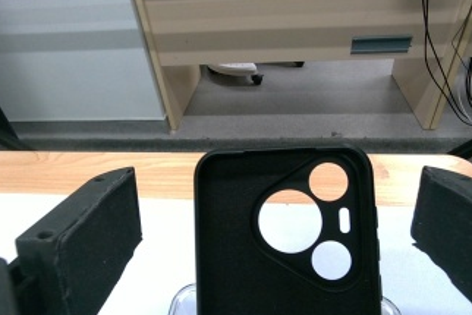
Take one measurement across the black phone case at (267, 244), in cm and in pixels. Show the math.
Real size: about 7.8 cm
Endpoints: (197, 246), (377, 241)
Apparent size = sqrt((377 - 197)^2 + (246 - 241)^2) = 180 px
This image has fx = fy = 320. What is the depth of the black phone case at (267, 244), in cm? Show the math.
Distance = focal length * real size / apparent size = 320 * 7.8 / 180 = 13.9 cm
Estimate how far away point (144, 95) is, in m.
1.428
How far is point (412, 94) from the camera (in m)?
1.531
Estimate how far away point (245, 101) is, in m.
1.713
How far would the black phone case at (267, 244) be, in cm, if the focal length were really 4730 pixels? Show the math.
Distance = focal length * real size / apparent size = 4730 * 7.8 / 180 = 205.0 cm
